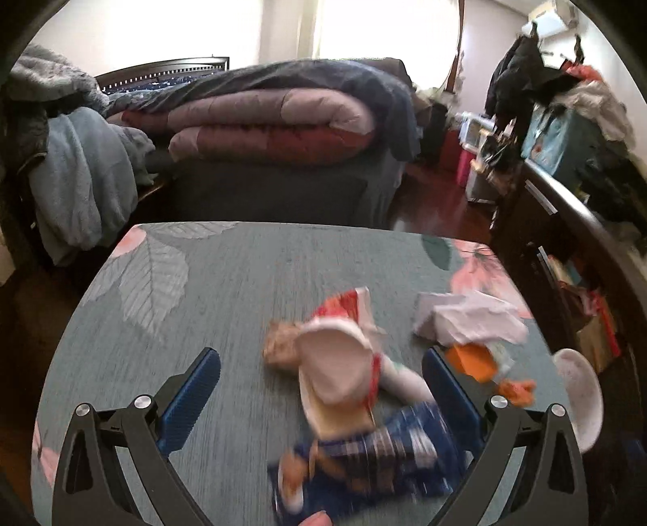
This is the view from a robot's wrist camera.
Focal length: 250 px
Query: Where along the depth axis is the blue wrapper at column 376, row 453, counting from the camera? Tell me briefly.
Result: Estimated at 111 mm.
Query: Where along the depth axis is the spot at column 157, row 259, counting from the camera? Tell me briefly.
Result: Estimated at 256 mm.
Query: Where along the depth axis is the red-and-white carton at column 343, row 306, counting from the camera? Tell me briefly.
Result: Estimated at 152 mm.
Query: Where along the depth axis is the spot at column 467, row 264, counting from the camera? Tell me briefly.
Result: Estimated at 298 mm.
